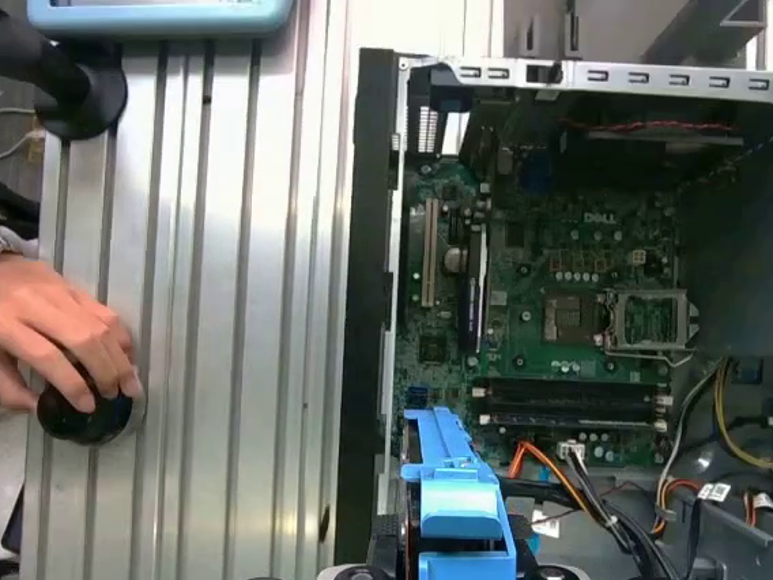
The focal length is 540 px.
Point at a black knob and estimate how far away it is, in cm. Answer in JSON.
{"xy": [82, 415], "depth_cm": 39.8}
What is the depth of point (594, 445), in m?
0.431
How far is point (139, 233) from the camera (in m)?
0.461
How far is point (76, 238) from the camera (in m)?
0.461
